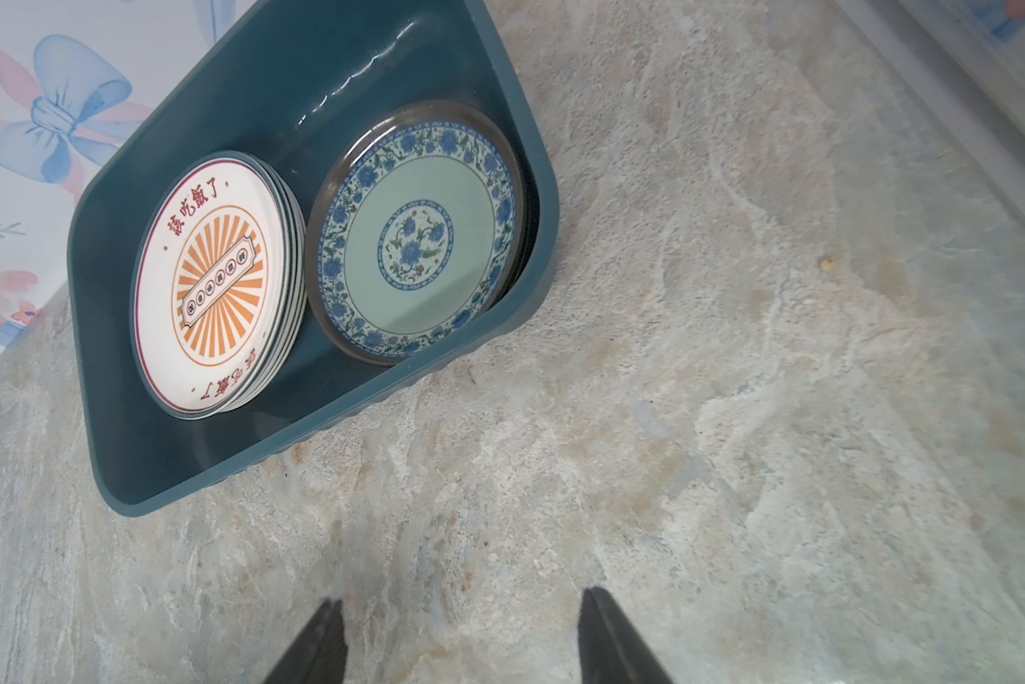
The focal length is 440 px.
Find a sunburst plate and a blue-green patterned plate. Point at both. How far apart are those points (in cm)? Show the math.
Sunburst plate: pixel (216, 287), depth ≈ 33.0 cm
Blue-green patterned plate: pixel (418, 234), depth ≈ 27.5 cm
Difference in the image plane ≈ 15.7 cm
Depth difference = 33.0 - 27.5 = 5.5 cm
Distance = sqrt(difference in the image plane^2 + depth difference^2) = sqrt(15.7^2 + 5.5^2) = 16.6 cm
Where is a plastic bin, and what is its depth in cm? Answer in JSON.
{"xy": [124, 459], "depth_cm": 32.4}
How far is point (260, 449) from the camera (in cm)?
24.6
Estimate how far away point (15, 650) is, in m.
0.47
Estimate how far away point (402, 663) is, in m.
0.28
